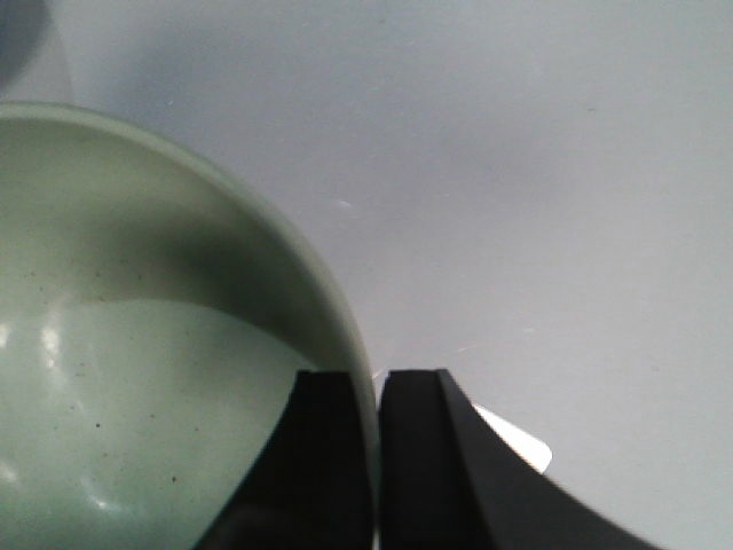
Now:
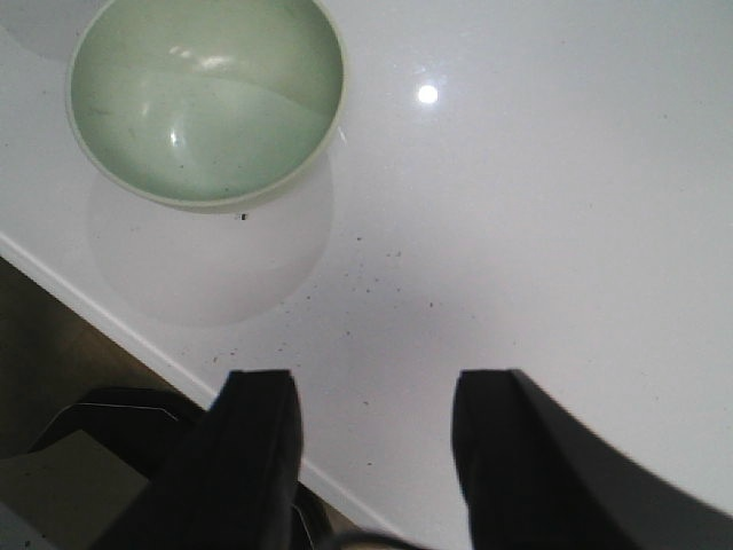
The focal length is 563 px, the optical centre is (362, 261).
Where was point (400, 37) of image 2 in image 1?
[344, 148]
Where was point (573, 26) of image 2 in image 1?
[606, 77]
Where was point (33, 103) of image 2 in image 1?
out of view
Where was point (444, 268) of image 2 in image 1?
hidden
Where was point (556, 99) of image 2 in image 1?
[585, 210]
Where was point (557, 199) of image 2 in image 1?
[597, 369]
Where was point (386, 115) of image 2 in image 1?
[344, 278]
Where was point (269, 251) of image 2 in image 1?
hidden
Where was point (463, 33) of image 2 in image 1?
[436, 123]
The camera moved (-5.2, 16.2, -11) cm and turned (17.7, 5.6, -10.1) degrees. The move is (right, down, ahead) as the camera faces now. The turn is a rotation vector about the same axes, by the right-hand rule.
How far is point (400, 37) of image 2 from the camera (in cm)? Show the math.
Match in image 1: (344, 148)
Lens distortion: small
Corrected for the turn = (344, 148) rotated by (-17.7, -5.6, 10.1) degrees = (294, 316)
Parallax in y = 316 − 37 = 279 px
Pixels from centre = 316 − 261 = 55 px
Depth = (focal length × move down − pixels from centre × move ahead) ÷ parallax = (563 × 16.2 − 55 × (-11)) ÷ 279 = (9120.6 − (-605)) ÷ 279 = 9725.6 ÷ 279 = 34.9 cm
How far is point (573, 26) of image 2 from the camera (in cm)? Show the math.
Match in image 1: (606, 77)
Lens distortion: small
Corrected for the turn = (606, 77) rotated by (-17.7, -5.6, 10.1) degrees = (546, 297)
Parallax in y = 297 − 26 = 271 px
Pixels from centre = 297 − 261 = 36 px
Depth = (focal length × move down − pixels from centre × move ahead) ÷ parallax = (563 × 16.2 − 36 × (-11)) ÷ 271 = (9120.6 − (-396)) ÷ 271 = 9516.6 ÷ 271 = 35.1 cm
